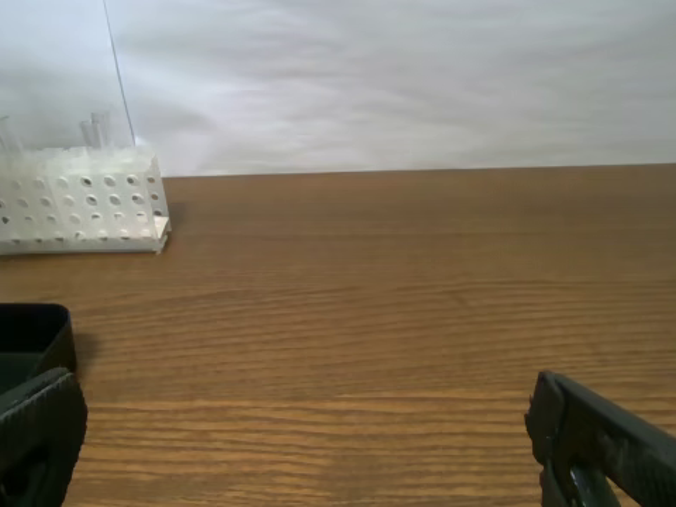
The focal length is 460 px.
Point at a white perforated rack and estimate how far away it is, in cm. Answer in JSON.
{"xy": [73, 199], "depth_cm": 43.5}
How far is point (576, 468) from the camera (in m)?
0.079
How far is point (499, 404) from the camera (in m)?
0.298
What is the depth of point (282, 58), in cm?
54.8
